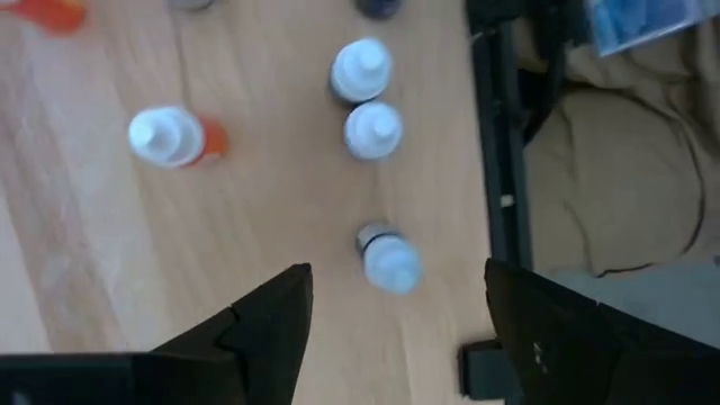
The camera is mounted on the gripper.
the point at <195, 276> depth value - 14.5cm.
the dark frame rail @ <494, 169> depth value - 15.6cm.
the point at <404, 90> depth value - 14.6cm.
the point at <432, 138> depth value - 15.0cm.
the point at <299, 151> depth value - 14.4cm.
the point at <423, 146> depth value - 15.0cm.
